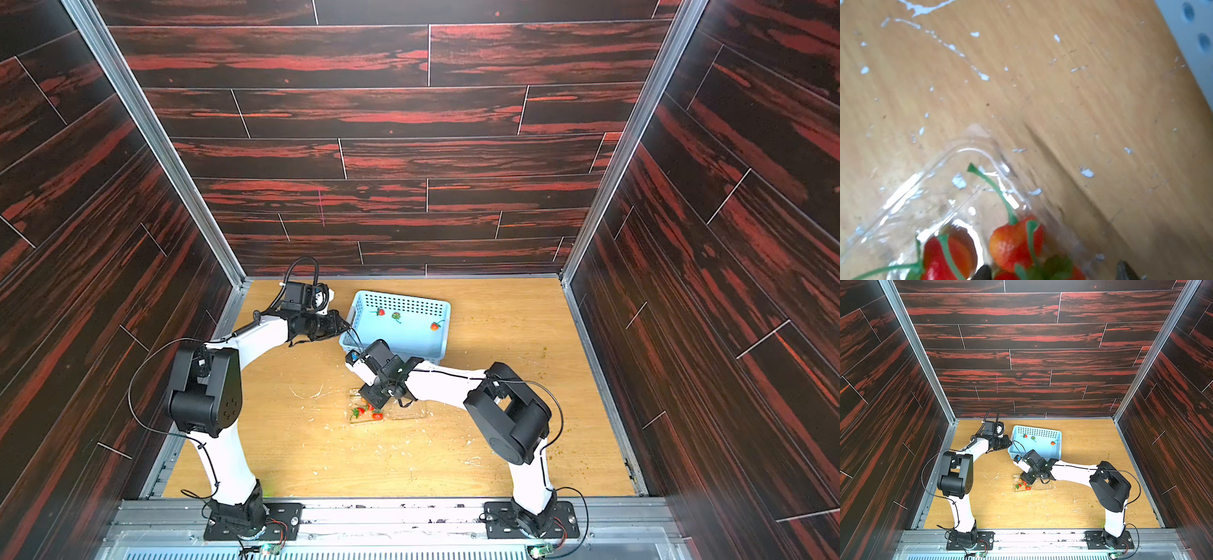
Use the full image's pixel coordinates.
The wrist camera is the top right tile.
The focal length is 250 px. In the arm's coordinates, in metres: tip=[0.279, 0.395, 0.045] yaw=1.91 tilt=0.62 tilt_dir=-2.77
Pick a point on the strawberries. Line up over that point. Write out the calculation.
Strawberries: at (1010, 245)
Going straight down, the gripper lands at: (1047, 252)
Error right in the image: about -0.017 m
Error up in the image: about 0.005 m
Image right, in the arm's axes = (cos(yaw), sin(yaw)) = (cos(1.91), sin(1.91)) = (-0.333, 0.943)
Image up, in the arm's axes = (-sin(yaw), cos(yaw)) = (-0.943, -0.333)
Move = error right * image right + error up * image up = -0.017 * (-0.333, 0.943) + 0.005 * (-0.943, -0.333) = (0.001, -0.018) m
New position = tip + move = (0.279, 0.395) + (0.001, -0.018) = (0.280, 0.377) m
Distance to move = sqrt(0.001^2 + (-0.018)^2) = 0.018 m
Lined up before the move (within 0.02 m)? 0.018 < 0.02, so yes
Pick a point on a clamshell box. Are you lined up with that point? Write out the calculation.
Clamshell box: at (902, 223)
Going straight down, the gripper lands at: (1047, 252)
Error right in the image: about -0.080 m
Error up in the image: about 0.011 m
Image right, in the arm's axes = (cos(yaw), sin(yaw)) = (cos(1.91), sin(1.91)) = (-0.333, 0.943)
Image up, in the arm's axes = (-sin(yaw), cos(yaw)) = (-0.943, -0.333)
Move = error right * image right + error up * image up = -0.080 * (-0.333, 0.943) + 0.011 * (-0.943, -0.333) = (0.016, -0.079) m
New position = tip + move = (0.279, 0.395) + (0.016, -0.079) = (0.295, 0.316) m
Distance to move = sqrt(0.016^2 + (-0.079)^2) = 0.081 m
Lined up (within 0.02 m)? 0.081 >= 0.02, so no
